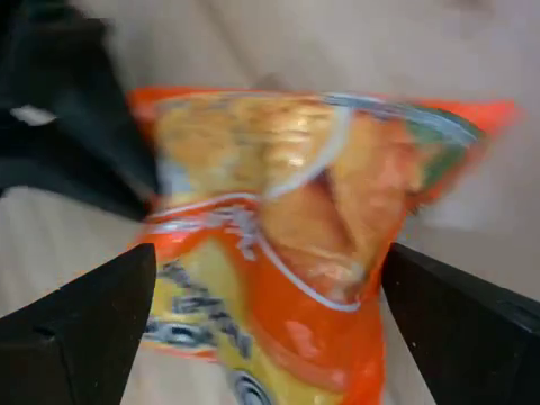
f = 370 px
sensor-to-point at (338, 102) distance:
10.6cm
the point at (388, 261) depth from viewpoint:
10.4cm
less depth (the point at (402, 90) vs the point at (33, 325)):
The point at (33, 325)
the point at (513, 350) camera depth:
6.5cm
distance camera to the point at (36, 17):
12.6cm
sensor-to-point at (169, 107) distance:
14.6cm
